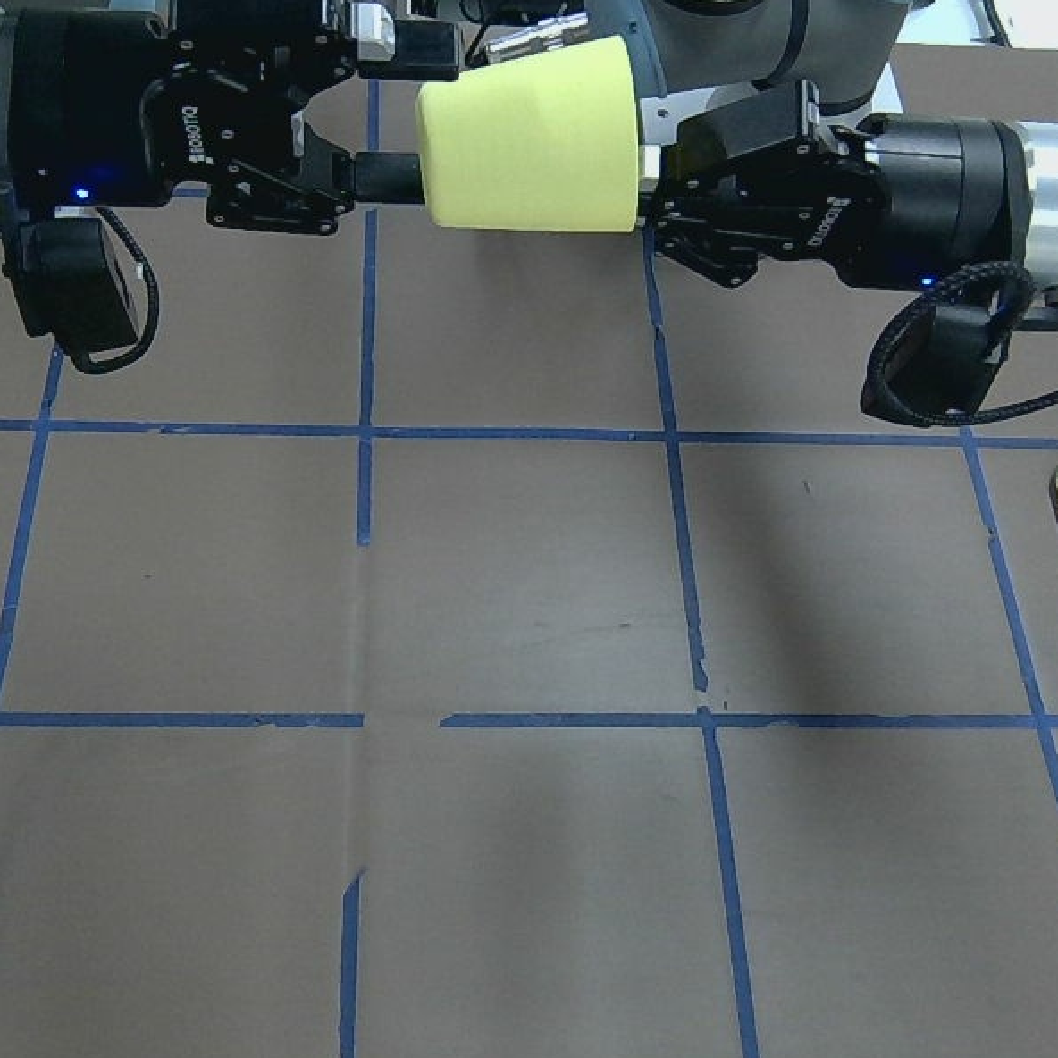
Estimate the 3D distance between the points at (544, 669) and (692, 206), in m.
0.41
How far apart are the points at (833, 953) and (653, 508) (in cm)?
33.7
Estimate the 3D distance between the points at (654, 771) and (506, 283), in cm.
43.4
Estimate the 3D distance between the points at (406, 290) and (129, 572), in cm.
33.1
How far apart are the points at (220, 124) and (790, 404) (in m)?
0.63
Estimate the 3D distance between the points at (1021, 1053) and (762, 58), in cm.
72.0
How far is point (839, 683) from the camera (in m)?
0.88
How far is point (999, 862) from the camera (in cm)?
82.7
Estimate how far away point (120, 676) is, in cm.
86.0
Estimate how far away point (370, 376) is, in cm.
99.2
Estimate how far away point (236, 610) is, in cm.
89.2
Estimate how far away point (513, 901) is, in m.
0.80
